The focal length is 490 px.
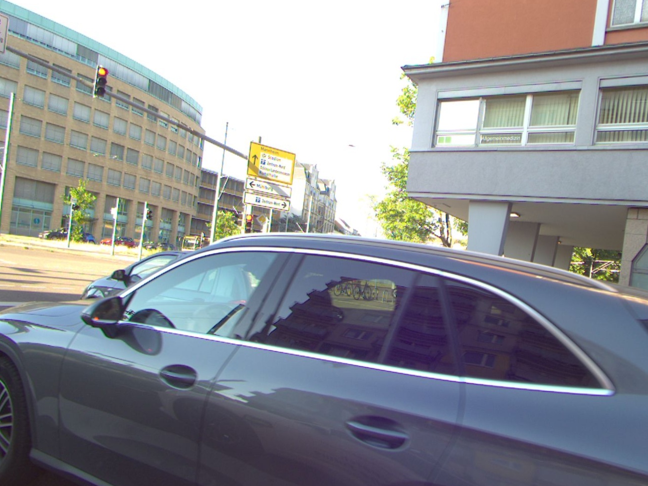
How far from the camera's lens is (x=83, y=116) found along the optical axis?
70.0 metres

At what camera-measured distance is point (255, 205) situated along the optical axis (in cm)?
2087

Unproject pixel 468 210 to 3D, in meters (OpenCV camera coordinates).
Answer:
(5.20, -1.13, 17.30)

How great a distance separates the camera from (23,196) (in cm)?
6544

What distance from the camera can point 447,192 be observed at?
1556cm

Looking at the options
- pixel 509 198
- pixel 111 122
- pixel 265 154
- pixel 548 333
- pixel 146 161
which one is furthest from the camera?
pixel 146 161

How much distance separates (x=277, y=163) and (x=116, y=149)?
60.0 m

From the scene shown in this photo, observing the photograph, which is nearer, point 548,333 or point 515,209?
point 548,333

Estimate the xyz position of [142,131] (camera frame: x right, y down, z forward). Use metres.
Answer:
(-26.41, -15.56, 77.71)

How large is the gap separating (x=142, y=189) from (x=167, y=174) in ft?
20.6

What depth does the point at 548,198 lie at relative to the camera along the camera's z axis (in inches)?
540

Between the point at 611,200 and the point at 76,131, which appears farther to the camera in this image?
the point at 76,131

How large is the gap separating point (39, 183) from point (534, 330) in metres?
74.6

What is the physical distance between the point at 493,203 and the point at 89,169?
67224 mm

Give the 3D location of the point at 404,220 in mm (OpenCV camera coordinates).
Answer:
(4747, -1216, 28473)

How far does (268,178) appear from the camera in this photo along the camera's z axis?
21.2 meters

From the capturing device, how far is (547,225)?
1821 centimetres

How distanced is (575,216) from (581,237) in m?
6.02

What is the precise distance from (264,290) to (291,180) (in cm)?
1980

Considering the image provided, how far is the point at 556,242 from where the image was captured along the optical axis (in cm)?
2127

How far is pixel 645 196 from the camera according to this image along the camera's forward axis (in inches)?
478

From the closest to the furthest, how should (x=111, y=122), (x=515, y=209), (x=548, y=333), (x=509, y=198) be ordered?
(x=548, y=333)
(x=509, y=198)
(x=515, y=209)
(x=111, y=122)

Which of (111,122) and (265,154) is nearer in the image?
(265,154)
